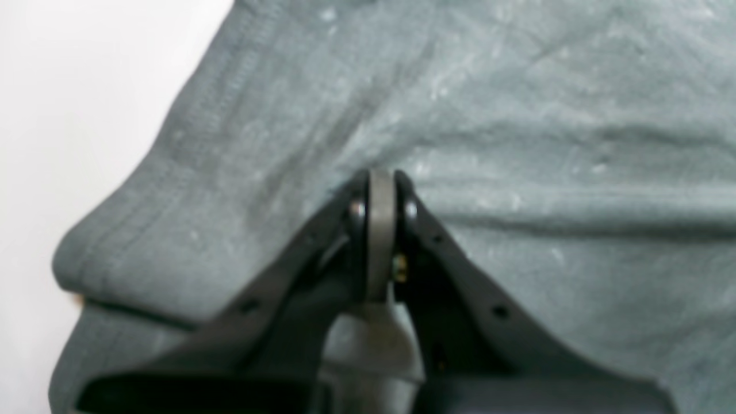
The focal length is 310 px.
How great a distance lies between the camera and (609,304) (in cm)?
14.8

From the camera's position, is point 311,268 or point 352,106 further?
point 352,106

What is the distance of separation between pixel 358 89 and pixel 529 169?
88 millimetres

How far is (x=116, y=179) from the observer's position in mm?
139

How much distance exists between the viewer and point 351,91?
5.68 inches

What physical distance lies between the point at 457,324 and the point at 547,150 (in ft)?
0.369

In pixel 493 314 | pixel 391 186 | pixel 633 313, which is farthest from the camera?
pixel 633 313

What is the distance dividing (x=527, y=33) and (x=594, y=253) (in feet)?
0.364

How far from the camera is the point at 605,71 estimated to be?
153 millimetres

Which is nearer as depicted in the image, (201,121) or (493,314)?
(493,314)

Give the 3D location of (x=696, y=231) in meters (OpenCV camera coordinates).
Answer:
(0.153, 0.010, 0.146)

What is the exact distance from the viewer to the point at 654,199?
0.143m

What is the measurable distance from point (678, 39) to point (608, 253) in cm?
11.4

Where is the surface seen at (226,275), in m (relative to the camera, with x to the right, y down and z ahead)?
(-0.063, 0.028, 0.134)

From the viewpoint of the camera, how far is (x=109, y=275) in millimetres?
127

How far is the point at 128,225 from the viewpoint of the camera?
0.133 m

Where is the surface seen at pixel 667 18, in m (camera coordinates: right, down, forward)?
(0.148, -0.097, 0.153)

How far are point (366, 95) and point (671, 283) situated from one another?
171 millimetres

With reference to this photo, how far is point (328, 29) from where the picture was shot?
146mm

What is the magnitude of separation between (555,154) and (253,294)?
0.472ft

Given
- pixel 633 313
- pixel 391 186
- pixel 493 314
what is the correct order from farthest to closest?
pixel 633 313
pixel 391 186
pixel 493 314

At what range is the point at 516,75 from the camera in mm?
148
